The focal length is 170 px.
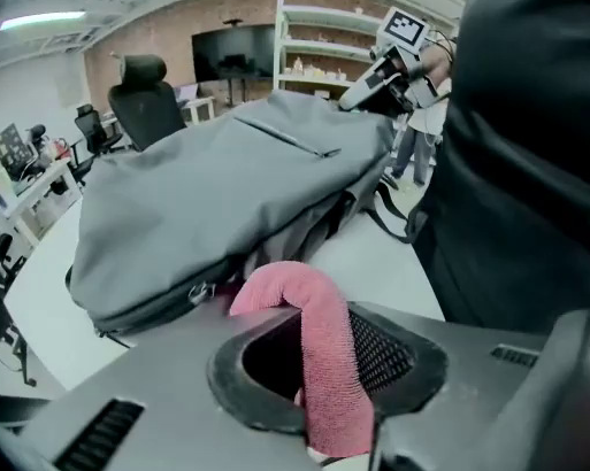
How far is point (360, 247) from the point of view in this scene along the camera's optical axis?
0.244m

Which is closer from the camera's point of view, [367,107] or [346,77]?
[367,107]

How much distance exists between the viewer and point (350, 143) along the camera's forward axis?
7.51 inches

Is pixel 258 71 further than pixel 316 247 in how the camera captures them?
Yes

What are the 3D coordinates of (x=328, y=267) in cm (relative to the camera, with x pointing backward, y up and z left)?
(-22.2, -4.2, -4.2)

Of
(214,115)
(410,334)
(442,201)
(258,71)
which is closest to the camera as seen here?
(410,334)

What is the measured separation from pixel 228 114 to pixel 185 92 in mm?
3183

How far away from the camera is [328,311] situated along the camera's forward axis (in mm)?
90

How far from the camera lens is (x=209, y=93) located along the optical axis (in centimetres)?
226.3

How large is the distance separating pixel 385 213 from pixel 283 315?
28.7cm

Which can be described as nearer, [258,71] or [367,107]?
[367,107]

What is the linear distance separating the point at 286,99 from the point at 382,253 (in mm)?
309

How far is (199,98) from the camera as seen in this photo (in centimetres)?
226.0

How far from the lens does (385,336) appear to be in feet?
0.227

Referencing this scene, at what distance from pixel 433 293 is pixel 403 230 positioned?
11.9 cm

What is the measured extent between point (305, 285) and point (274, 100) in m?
0.332

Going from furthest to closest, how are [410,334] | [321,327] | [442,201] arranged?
1. [442,201]
2. [321,327]
3. [410,334]

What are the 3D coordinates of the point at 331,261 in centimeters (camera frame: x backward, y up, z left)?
(-22.7, -3.5, -4.8)

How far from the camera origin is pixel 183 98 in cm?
211.3

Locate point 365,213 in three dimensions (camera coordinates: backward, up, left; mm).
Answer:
(-300, 41, -129)

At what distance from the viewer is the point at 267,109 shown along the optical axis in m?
0.265

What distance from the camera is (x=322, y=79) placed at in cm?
166.2

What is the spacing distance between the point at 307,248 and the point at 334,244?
1.73 inches
